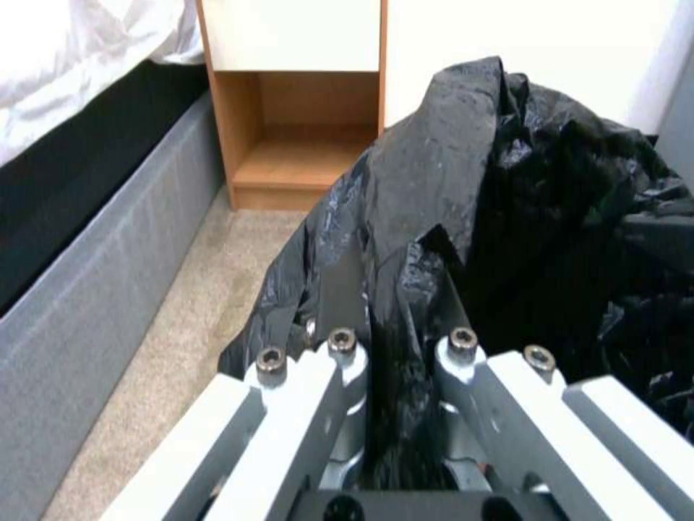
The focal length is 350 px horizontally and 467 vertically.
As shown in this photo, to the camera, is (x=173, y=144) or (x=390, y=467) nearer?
(x=390, y=467)

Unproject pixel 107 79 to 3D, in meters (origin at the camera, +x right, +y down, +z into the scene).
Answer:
(-0.360, -0.204, 0.531)

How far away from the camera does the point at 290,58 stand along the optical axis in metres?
0.736

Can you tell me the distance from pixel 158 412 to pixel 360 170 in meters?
0.549

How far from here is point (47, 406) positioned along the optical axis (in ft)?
1.510

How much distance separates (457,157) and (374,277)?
1.75 inches

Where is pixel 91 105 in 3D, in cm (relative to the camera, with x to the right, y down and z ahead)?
(-40.5, -18.5, 55.9)

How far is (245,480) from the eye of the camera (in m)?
0.062

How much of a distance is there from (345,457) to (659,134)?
52.30 inches

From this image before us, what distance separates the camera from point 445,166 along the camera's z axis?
125 mm

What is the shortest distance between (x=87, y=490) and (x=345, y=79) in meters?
0.922

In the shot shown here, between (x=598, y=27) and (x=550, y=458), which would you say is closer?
(x=550, y=458)

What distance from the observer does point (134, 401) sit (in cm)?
57.2

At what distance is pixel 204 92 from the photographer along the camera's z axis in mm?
939

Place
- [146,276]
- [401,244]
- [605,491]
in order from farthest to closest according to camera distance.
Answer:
[146,276] → [401,244] → [605,491]

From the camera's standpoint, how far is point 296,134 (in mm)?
1070

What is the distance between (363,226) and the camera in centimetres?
13.3
